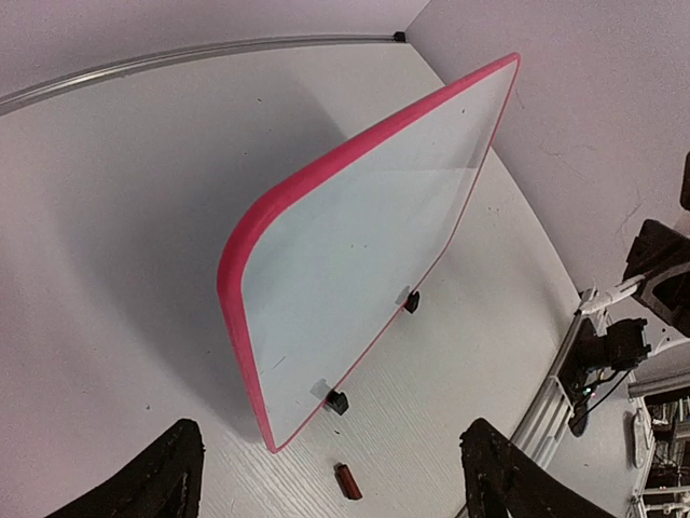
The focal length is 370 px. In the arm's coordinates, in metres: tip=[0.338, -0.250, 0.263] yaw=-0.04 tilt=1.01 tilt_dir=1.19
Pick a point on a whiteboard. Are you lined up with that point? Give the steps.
Whiteboard: pixel (325, 259)
Spot straight below the gripper: (204, 425)
Error right in the picture ≈ 0.009 m
Error up in the picture ≈ 0.069 m
Picture right, in the arm's axes = (cos(yaw), sin(yaw)) = (cos(-0.04), sin(-0.04)) = (0.999, -0.040)
Picture up, in the arm's axes = (-sin(yaw), cos(yaw)) = (0.040, 0.999)
Move = error right · picture right + error up · picture up = 0.009 · (0.999, -0.040) + 0.069 · (0.040, 0.999) = (0.012, 0.069) m
Goal = tip + move = (0.338, -0.250) + (0.012, 0.069) = (0.350, -0.181) m
Distance to move = √(0.012² + 0.069²) = 0.070 m
Lined up (within 0.02 m)? 0.070 ≥ 0.02, so no
